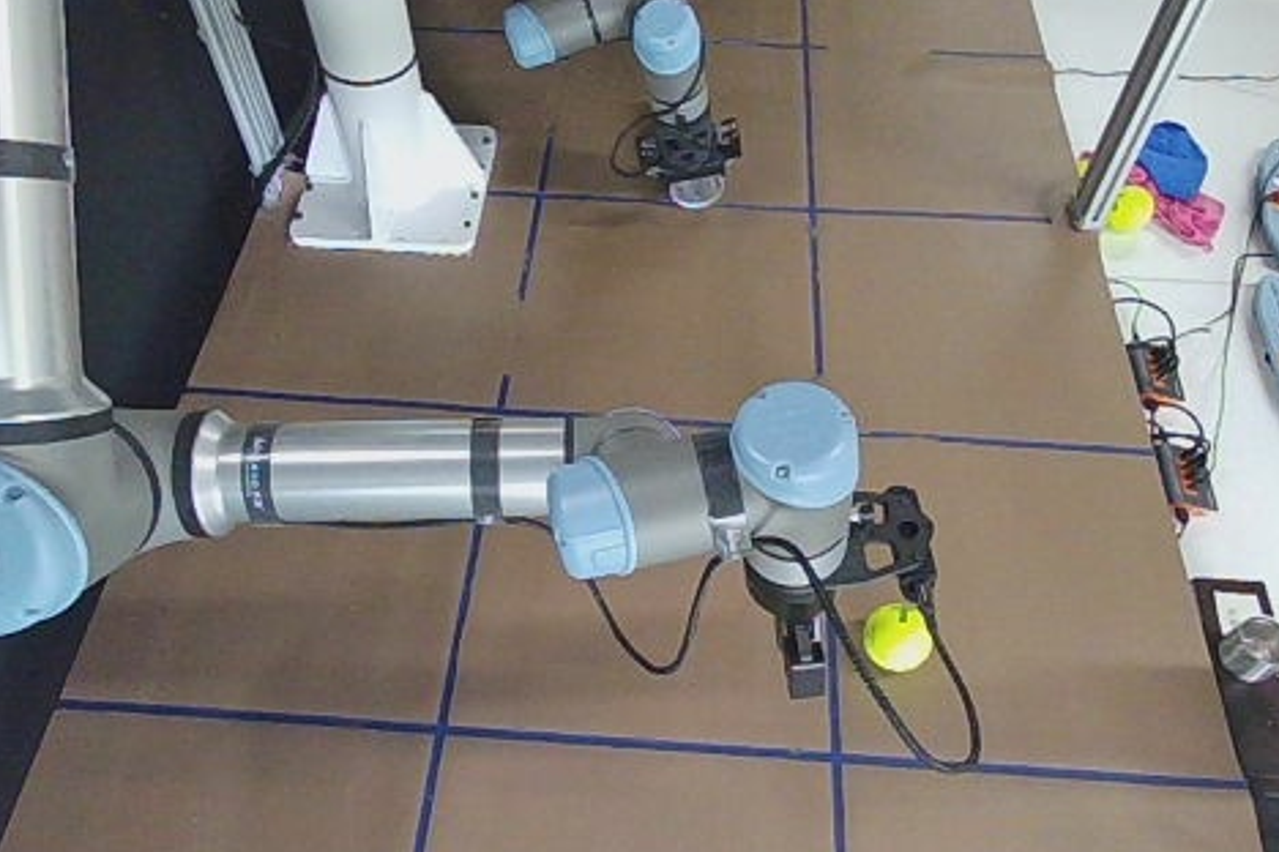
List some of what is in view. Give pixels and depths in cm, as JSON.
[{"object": "yellow tennis ball by post", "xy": [1132, 208], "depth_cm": 154.7}, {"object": "orange black power strip", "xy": [1184, 462], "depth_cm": 128.6}, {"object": "pink cloth", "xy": [1198, 219], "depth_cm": 157.1}, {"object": "blue cloth", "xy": [1173, 159], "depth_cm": 166.1}, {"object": "silver metal cup", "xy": [1253, 648], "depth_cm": 107.8}]
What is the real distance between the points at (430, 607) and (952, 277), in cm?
83.0
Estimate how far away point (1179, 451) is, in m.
1.294
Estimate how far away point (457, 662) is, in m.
1.062
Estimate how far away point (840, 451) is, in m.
0.588
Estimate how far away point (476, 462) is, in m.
0.729
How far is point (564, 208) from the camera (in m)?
1.460
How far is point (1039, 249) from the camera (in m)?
1.417
